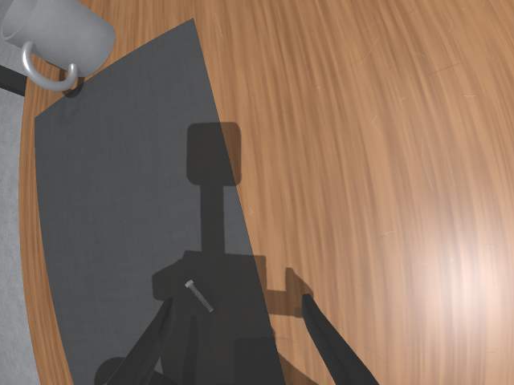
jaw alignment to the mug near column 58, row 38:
left by 6.4 inches / up by 6.9 inches
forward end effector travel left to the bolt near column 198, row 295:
2.4 inches
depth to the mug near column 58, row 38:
9.8 inches
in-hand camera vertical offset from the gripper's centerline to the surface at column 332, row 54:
up by 5.7 inches
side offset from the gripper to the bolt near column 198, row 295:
left by 1.1 inches
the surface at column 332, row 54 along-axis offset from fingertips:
3.5 inches
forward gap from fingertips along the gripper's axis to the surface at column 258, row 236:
2.6 inches
